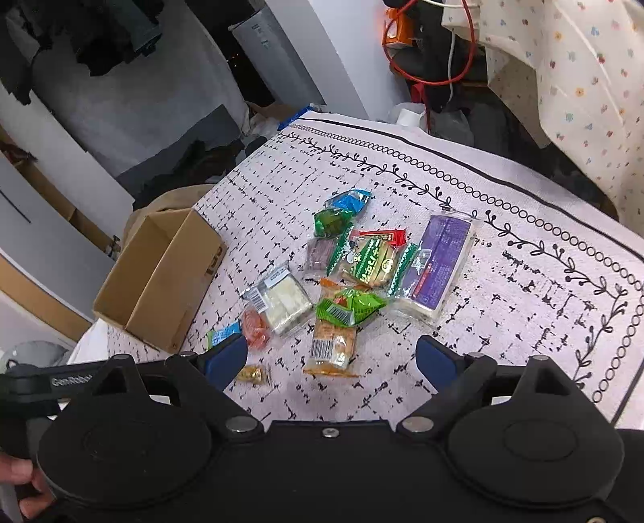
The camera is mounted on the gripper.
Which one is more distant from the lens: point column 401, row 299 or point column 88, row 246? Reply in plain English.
Of point column 401, row 299 and point column 88, row 246, the more distant from the viewpoint is point column 88, row 246.
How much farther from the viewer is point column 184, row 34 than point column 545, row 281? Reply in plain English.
Point column 184, row 34 sits deeper in the scene than point column 545, row 281, by 1.070 m.
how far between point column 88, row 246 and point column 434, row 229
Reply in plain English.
Point column 88, row 246 and point column 434, row 229 are 1.686 m apart.
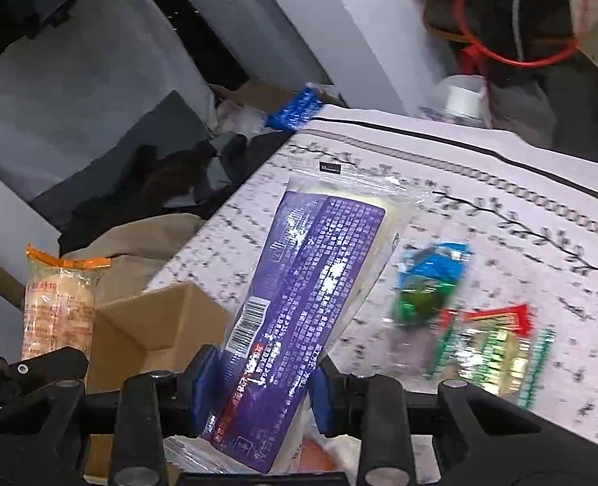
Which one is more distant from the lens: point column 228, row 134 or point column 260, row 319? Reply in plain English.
Of point column 228, row 134 and point column 260, row 319, the more distant from the viewpoint is point column 228, row 134.
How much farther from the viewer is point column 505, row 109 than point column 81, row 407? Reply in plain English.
Point column 505, row 109 sits deeper in the scene than point column 81, row 407, by 0.643 m.
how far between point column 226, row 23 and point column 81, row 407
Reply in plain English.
Point column 226, row 23 and point column 81, row 407 are 1.548 m apart.
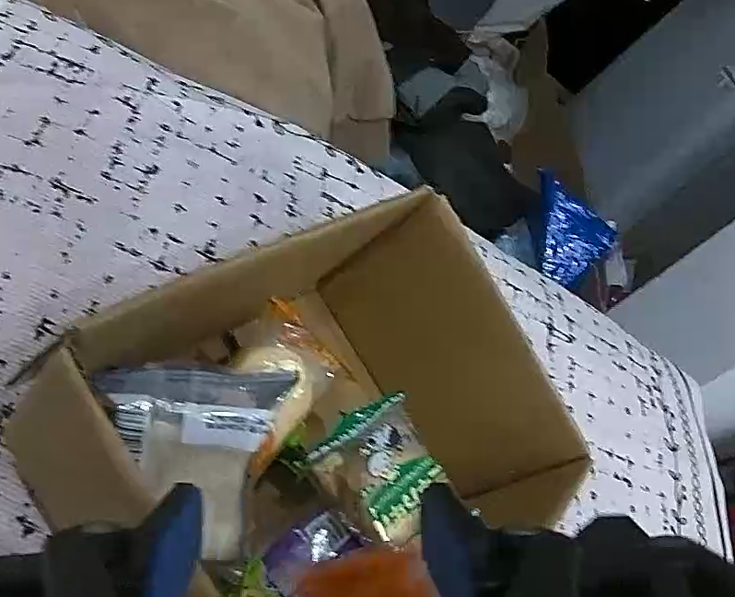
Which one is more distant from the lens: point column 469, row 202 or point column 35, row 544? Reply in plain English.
Of point column 469, row 202 and point column 35, row 544, the more distant from the viewpoint is point column 469, row 202.
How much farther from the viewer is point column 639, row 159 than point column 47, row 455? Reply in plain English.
Point column 639, row 159 sits deeper in the scene than point column 47, row 455, by 1.119 m.
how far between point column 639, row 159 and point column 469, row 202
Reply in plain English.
Point column 639, row 159 and point column 469, row 202 are 0.375 m apart.
